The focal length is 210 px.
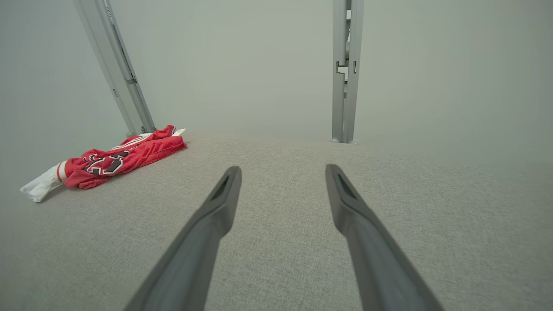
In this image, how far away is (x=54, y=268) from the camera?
0.854 feet

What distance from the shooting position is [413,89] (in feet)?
1.976

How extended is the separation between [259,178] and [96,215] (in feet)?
0.879

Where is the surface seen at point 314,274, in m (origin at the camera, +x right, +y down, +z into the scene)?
(0.037, 0.117, 0.210)

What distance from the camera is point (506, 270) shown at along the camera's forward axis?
18.9 centimetres

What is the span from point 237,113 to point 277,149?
0.513 m

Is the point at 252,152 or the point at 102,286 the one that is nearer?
the point at 102,286

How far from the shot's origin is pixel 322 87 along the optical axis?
715 millimetres

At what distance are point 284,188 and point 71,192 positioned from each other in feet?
1.394

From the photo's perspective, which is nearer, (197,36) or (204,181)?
(204,181)

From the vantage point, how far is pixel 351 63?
640mm

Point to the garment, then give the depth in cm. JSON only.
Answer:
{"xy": [112, 161], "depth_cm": 42.7}

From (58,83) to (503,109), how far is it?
150.0cm

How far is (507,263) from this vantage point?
0.195 meters

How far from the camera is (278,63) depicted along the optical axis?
737 mm

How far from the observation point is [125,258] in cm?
25.7

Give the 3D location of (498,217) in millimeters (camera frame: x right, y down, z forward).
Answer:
(264, 72, 243)

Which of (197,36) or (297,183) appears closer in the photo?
(297,183)
